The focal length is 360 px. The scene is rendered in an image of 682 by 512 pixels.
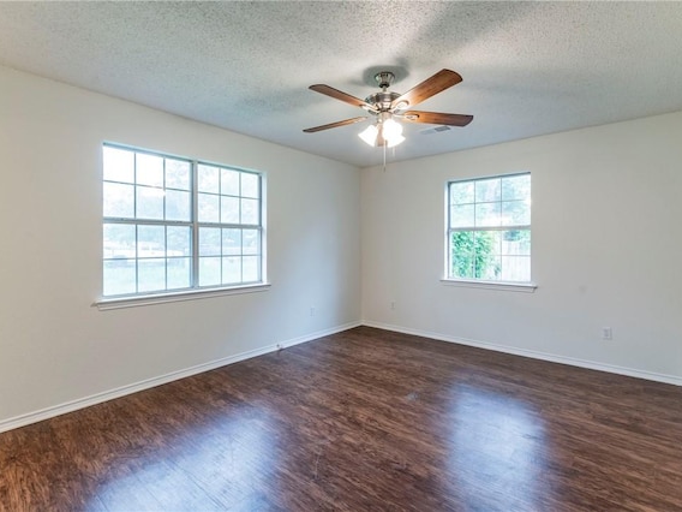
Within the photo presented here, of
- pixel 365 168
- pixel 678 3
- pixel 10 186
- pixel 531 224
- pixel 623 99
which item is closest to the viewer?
pixel 678 3

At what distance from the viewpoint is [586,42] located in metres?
2.18

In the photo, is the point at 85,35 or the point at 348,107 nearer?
the point at 85,35

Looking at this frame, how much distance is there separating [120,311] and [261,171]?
211 cm

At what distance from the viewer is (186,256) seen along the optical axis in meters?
3.66

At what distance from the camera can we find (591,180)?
3763 millimetres

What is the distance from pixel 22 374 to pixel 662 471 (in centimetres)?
416

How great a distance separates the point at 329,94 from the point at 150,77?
1.44m

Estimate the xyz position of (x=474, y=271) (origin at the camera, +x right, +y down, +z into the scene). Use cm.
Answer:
(173, 19, 469)

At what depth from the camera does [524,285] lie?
13.8 ft

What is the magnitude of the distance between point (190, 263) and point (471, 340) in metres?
3.49

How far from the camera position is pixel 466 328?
4688 millimetres

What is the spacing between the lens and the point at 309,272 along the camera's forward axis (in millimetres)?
4888

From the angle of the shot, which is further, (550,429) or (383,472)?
(550,429)

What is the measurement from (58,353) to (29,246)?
0.83m

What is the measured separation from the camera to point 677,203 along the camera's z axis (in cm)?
333

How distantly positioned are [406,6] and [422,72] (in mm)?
720

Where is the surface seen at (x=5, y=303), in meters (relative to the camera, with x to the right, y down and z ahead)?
(-2.36, 0.33, 2.52)

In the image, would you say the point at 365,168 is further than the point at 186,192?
Yes

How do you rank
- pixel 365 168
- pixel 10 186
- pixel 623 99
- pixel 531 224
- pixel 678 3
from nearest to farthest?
pixel 678 3 < pixel 10 186 < pixel 623 99 < pixel 531 224 < pixel 365 168

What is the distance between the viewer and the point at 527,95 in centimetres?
295

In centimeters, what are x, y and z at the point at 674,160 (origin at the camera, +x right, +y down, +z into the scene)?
(305, -88, 334)

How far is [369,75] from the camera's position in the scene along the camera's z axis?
258cm
